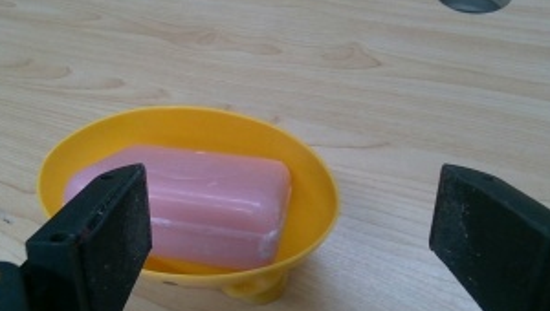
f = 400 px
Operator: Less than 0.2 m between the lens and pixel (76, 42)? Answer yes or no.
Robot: No.
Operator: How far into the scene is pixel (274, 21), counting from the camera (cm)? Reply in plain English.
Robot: The estimated depth of pixel (274, 21) from the camera is 29.9 cm.
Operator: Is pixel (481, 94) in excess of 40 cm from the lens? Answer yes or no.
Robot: No.
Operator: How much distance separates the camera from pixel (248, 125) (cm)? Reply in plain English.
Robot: Along the camera's viewing axis, pixel (248, 125) is 17.6 cm out.
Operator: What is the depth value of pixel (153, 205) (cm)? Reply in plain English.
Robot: The distance between the lens and pixel (153, 205) is 13.3 cm.
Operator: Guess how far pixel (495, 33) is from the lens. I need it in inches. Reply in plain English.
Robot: The camera is separated from pixel (495, 33) by 10.6 in.
